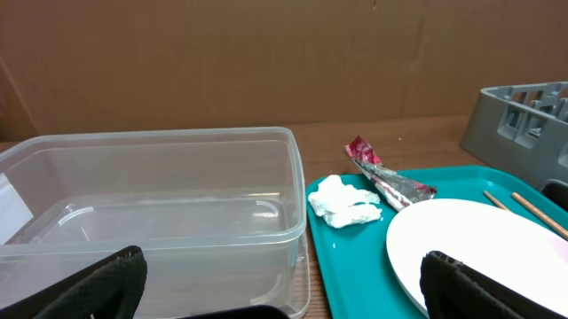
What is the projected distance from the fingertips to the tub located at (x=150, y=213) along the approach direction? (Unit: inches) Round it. approx. 9 inches
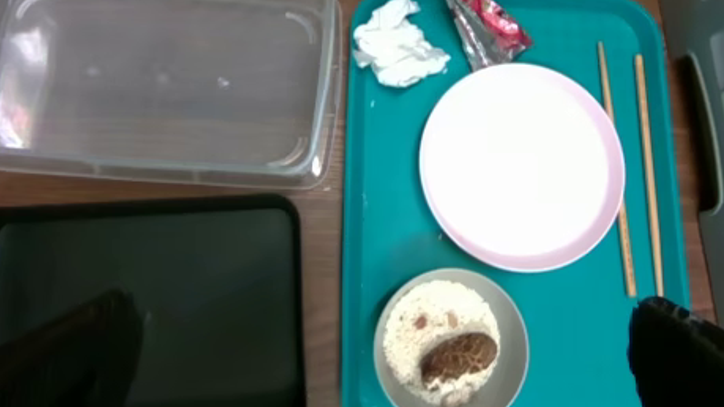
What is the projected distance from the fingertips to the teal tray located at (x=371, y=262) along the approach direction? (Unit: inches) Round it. approx. 11 inches
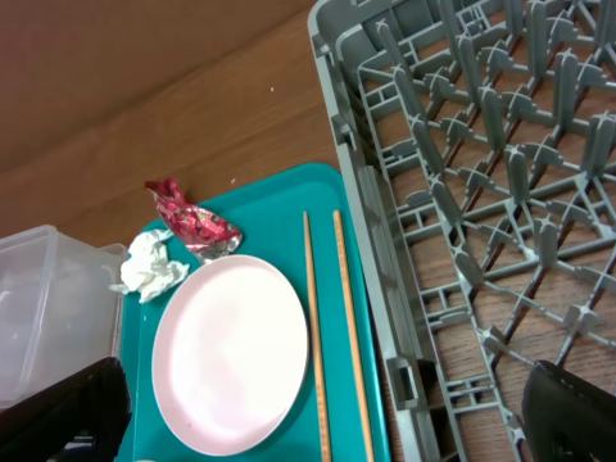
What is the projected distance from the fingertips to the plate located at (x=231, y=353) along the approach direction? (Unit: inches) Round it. approx. 10 inches
